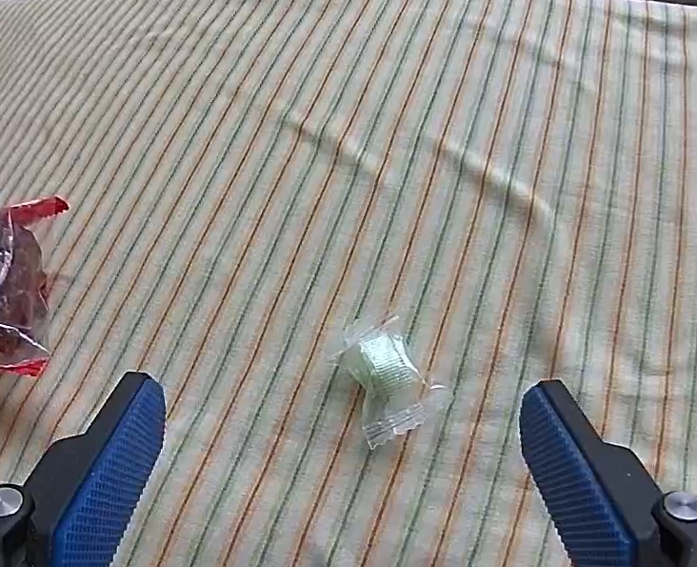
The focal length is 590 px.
quick check: the point at (233,276) or the point at (574,343) closer to cam? Answer in a sentence.
The point at (574,343) is in front.
Depth of the point at (123,195) from the viewer? [centimetres] Tell me briefly.
22.9 cm from the camera.
how far away is the point at (35,148) from the camera in this shot
[centimetres] Tell me briefly.
25.4 cm.
